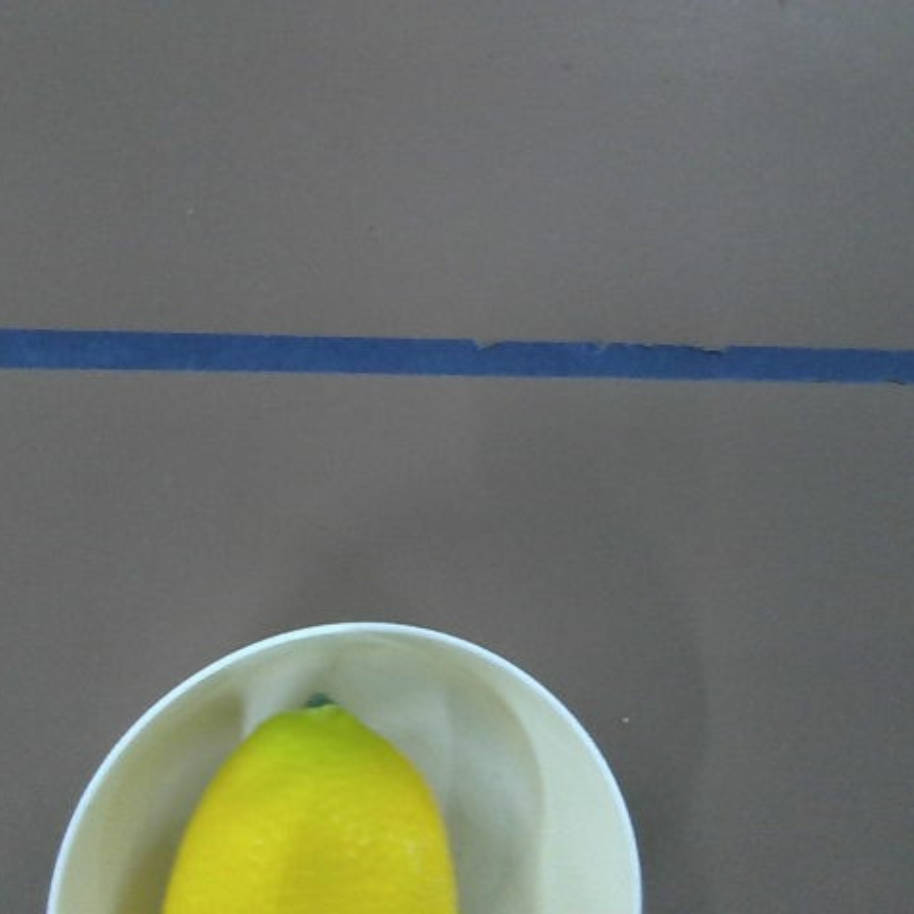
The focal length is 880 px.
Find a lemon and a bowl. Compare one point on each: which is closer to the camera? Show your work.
Lemon: at (311, 829), depth ≈ 16.1 cm
Bowl: at (604, 789), depth ≈ 19.2 cm
Comparison: 16.1 < 19.2
Answer: lemon
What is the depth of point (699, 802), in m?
0.238
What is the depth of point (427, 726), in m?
0.216
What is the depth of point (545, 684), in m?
0.235
